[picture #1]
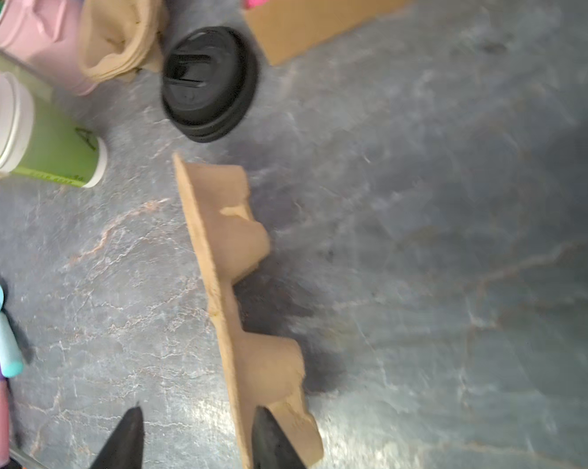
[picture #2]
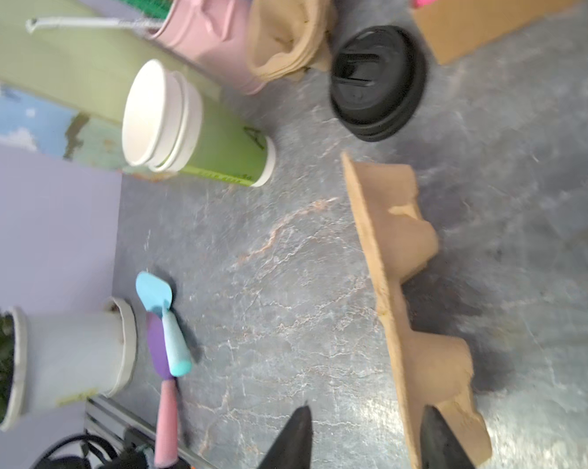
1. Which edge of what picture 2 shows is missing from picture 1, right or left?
left
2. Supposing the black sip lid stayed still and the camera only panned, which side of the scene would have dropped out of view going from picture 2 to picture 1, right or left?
left
